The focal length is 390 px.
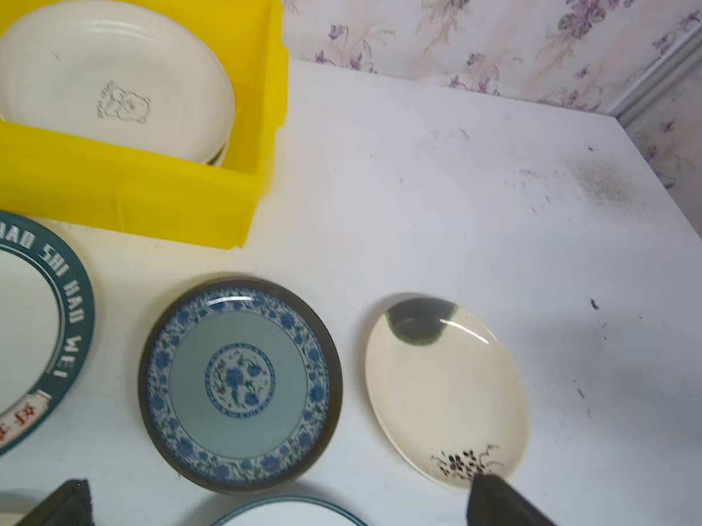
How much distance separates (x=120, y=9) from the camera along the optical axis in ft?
1.151

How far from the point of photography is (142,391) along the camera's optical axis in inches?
9.45

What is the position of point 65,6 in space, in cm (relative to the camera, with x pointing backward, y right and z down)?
(-32.3, -26.2, -22.1)

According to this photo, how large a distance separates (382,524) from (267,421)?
10.6cm

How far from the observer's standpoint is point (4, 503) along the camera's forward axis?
0.634 feet

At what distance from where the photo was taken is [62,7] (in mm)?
322

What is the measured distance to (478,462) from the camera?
0.330 metres

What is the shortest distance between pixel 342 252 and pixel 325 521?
0.217 m

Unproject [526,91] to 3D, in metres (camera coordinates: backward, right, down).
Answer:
(-0.733, 0.285, -0.269)

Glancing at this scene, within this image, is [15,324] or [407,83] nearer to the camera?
[15,324]

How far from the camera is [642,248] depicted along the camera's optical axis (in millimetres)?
595

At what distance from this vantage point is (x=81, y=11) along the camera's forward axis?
1.090ft

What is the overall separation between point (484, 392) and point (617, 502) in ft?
0.446

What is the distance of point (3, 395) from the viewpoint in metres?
0.214

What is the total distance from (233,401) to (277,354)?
0.050 metres

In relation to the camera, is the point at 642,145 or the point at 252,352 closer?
the point at 252,352

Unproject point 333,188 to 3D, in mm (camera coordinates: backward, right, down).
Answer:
(-430, -24, -75)

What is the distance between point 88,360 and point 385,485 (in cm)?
23.4

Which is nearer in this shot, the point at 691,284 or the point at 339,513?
the point at 339,513

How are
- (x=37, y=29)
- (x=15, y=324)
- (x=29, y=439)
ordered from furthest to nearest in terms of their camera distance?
1. (x=37, y=29)
2. (x=15, y=324)
3. (x=29, y=439)

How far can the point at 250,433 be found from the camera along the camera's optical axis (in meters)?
0.269

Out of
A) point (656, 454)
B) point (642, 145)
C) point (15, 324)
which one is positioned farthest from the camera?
point (642, 145)

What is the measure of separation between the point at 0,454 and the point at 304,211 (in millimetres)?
299
